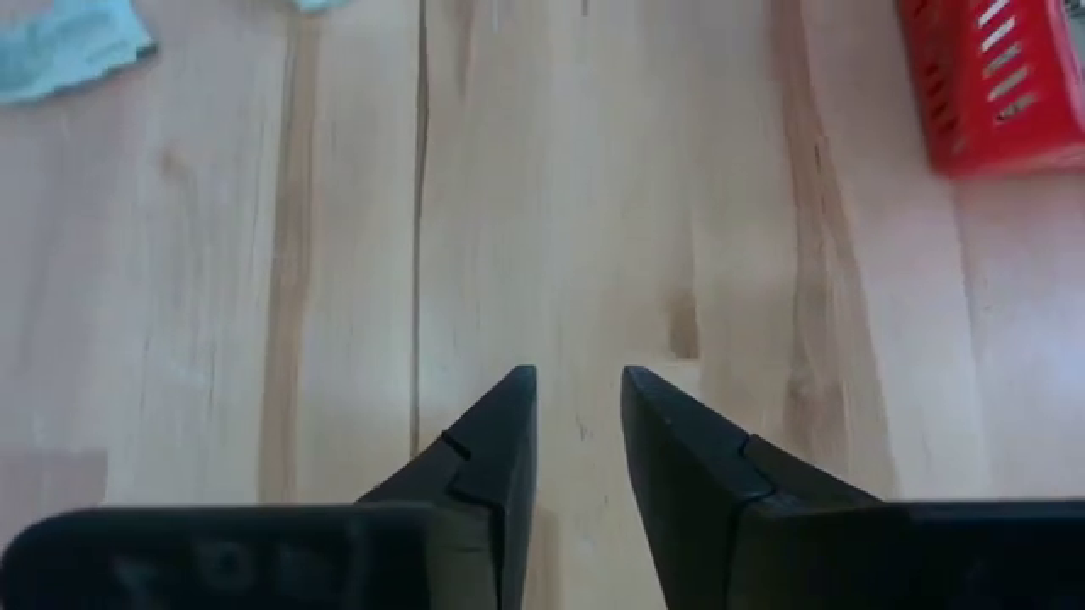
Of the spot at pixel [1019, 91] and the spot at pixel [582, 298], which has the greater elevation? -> The spot at pixel [1019, 91]
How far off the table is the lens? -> About 16.7 centimetres
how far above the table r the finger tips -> About 5.6 centimetres
